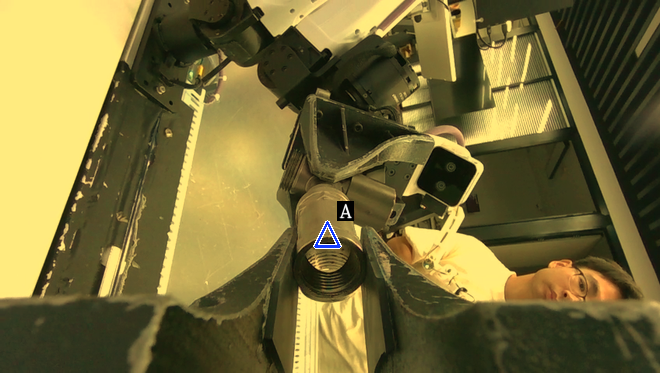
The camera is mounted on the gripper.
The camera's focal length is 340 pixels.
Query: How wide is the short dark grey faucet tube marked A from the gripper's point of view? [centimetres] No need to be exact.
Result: 2
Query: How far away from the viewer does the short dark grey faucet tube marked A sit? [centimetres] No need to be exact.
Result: 12
